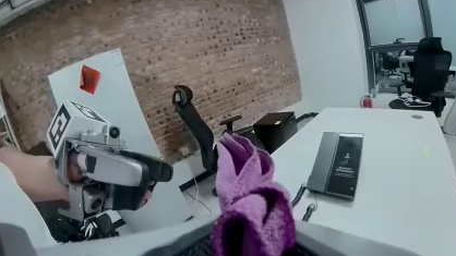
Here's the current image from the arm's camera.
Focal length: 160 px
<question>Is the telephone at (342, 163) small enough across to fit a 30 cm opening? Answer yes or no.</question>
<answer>Yes.</answer>
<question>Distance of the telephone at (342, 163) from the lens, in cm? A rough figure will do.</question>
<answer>About 38 cm.</answer>
